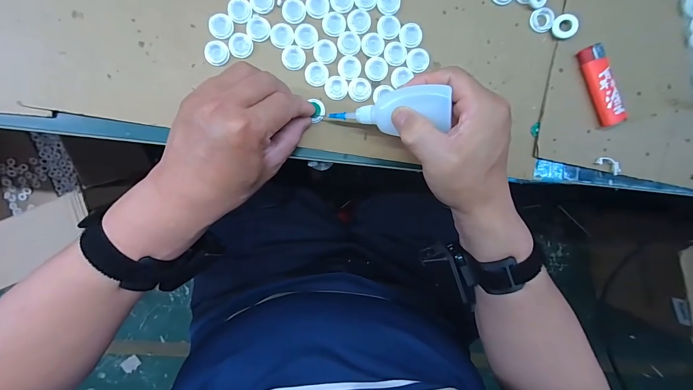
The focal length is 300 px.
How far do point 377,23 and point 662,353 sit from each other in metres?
1.439

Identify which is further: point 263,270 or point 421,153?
point 263,270

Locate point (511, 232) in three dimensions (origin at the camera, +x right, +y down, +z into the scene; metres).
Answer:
(0.141, 0.032, 0.256)

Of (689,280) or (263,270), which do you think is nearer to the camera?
(263,270)

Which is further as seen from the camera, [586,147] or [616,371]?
[616,371]

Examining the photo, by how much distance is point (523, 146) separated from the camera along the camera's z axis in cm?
31.2

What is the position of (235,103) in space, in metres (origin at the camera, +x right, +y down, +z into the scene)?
(-0.084, -0.068, 0.226)

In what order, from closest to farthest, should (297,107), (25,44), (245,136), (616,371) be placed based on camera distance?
(245,136), (297,107), (25,44), (616,371)

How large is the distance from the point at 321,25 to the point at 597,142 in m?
0.309

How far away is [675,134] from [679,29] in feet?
0.339

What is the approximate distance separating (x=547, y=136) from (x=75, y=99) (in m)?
0.465

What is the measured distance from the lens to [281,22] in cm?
29.1

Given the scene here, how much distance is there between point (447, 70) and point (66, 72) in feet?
1.145

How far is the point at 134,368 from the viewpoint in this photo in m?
1.022

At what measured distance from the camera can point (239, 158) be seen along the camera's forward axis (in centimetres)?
23.0

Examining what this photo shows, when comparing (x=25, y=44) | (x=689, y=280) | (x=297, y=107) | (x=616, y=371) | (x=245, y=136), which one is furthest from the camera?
(x=616, y=371)

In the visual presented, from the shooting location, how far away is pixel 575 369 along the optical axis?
271 mm

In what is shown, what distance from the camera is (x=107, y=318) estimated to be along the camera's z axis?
0.247 metres

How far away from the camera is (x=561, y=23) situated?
29.7cm

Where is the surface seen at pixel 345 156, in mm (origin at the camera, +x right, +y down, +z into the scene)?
(-1, -40, 306)

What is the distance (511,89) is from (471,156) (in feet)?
0.441

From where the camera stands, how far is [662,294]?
0.830 m

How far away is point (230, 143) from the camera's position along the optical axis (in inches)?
8.69
